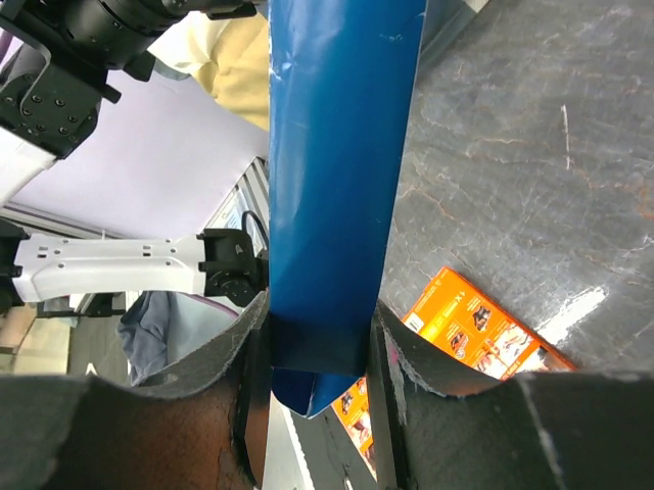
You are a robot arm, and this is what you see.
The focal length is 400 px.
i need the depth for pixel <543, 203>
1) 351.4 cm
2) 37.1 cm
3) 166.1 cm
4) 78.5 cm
2
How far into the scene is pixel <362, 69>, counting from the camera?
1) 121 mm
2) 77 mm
2
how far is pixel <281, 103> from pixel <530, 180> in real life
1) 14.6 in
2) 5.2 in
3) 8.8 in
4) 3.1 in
1
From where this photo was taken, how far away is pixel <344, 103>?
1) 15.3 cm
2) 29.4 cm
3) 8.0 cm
3
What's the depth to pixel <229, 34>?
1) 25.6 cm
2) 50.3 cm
2
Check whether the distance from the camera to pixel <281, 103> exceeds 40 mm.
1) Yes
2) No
1
